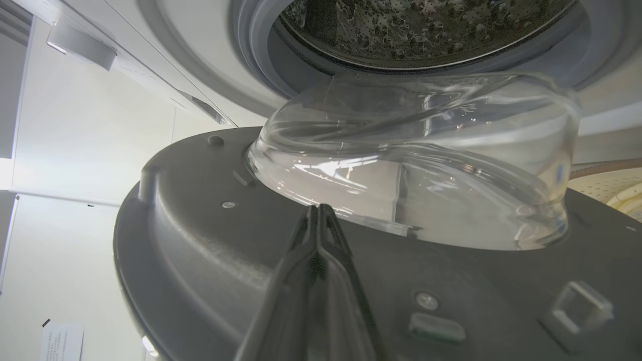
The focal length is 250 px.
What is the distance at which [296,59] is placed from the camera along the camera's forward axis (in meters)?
0.279
